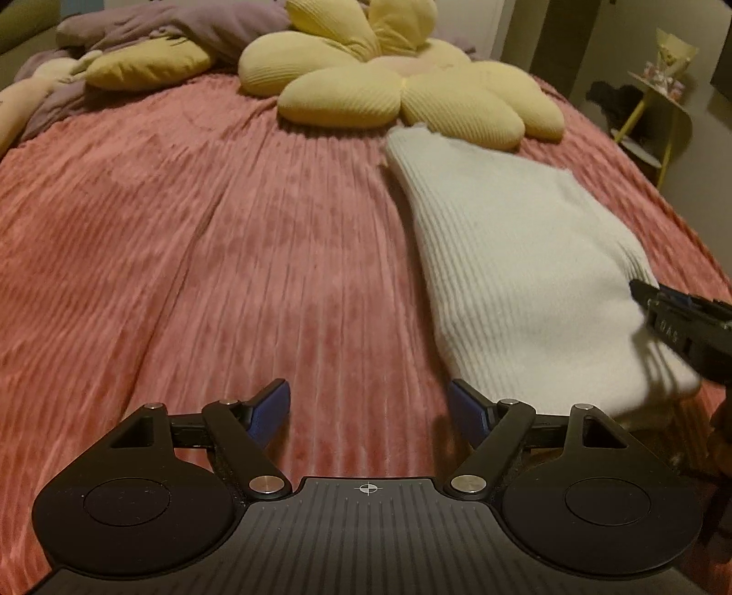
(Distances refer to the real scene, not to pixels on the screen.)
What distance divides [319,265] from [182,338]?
0.102 metres

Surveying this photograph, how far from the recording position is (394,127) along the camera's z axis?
373mm

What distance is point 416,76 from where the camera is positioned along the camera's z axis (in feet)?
1.301

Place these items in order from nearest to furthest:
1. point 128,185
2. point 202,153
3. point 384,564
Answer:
point 384,564, point 128,185, point 202,153

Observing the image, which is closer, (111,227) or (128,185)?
(111,227)

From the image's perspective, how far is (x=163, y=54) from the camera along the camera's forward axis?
0.433 m

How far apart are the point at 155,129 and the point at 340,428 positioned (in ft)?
1.512

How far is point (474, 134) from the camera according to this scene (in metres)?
0.344

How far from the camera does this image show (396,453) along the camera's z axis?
156 mm

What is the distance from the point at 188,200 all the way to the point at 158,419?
24.6 centimetres

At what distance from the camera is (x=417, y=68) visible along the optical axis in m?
0.451

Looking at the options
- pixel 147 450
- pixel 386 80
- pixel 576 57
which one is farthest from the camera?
pixel 576 57

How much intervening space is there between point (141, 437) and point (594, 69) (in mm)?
3234

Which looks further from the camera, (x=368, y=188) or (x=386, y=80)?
(x=386, y=80)

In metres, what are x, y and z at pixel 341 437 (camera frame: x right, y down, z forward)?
(-0.013, 0.067, 0.161)

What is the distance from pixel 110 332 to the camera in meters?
0.179

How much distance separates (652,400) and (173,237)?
350mm

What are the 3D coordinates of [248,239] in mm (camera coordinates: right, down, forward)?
(-88, -47, 243)

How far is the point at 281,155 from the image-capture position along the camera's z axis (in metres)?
0.322

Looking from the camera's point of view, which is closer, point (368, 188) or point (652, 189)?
point (368, 188)

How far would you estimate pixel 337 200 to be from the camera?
276 millimetres

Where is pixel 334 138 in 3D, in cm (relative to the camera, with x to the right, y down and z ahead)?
(-3.7, -18.1, 34.7)

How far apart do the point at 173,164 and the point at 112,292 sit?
178mm
